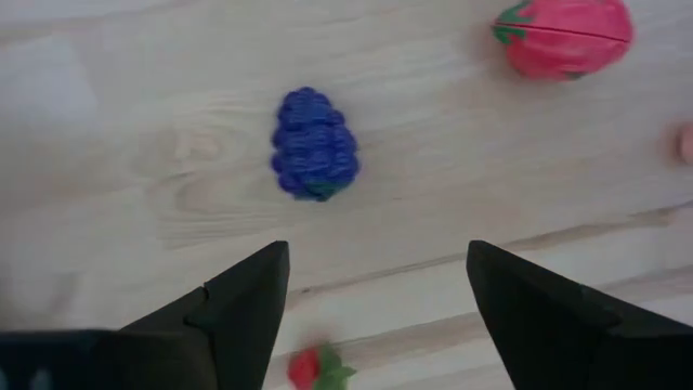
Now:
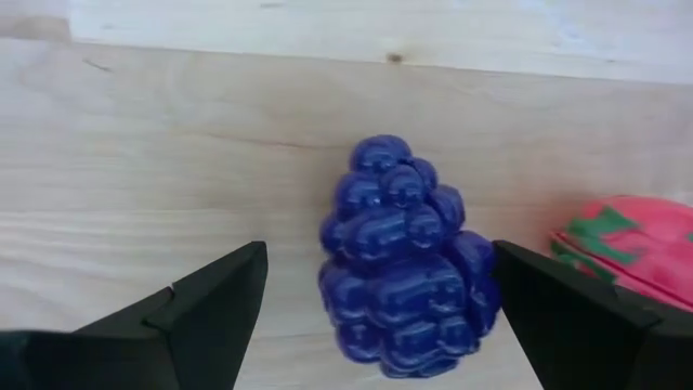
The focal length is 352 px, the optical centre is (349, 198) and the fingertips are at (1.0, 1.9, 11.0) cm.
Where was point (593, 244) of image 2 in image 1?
[511, 18]
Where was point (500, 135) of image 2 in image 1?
out of view
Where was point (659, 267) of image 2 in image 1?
[550, 15]
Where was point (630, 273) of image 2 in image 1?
[534, 25]
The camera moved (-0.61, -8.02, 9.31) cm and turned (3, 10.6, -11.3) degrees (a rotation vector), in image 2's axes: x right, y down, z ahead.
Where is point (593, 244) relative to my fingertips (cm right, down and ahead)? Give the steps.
Match in image 1: (511, 18)
Lens distortion: small
Corrected for the turn = (511, 18) rotated by (-3, -10.6, 11.3) degrees = (462, 78)
Disparity in y = 78 - 244 = -166 px
Pixels from centre = 78 - 198 = -120 px
Depth = (focal length × move down - pixels from centre × move ahead) / disparity = (352 × (-8.02) - (-120) × 9.31) / (-166) = (-2823.04 - (-1117.2)) / (-166) = -1705.84 / (-166) = 10.3 cm
Right of the camera = (x - centre x) × depth / focal length = (593 - 349) × 10.3 / 352 = 7.1 cm
Down from the camera = (y - centre y) × depth / focal length = (244 - 198) × 10.3 / 352 = 1.3 cm
Offset = (right, down, depth) - fingertips = (7.1, 1.3, 10.3) - (1.0, 1.9, 11.0) = (6.1, -0.6, -0.7) cm
Would the fingertips close on that exact spot? no
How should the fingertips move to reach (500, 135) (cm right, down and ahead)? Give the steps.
Match in image 1: out of view, so can't triangulate
Estimated depth ≈ 12.4 cm
Right of the camera = (x - centre x) × depth / focal length = (500 - 349) × 12.4 / 352 = 5.3 cm
Down from the camera = (y - centre y) × depth / focal length = (135 - 198) × 12.4 / 352 = -2.2 cm
Offset = (right, down, depth) - fingertips = (5.3, -2.2, 12.4) - (1.0, 1.9, 11.0) = (4.3, -4.1, 1.4) cm
Would the fingertips close on that exact spot? no
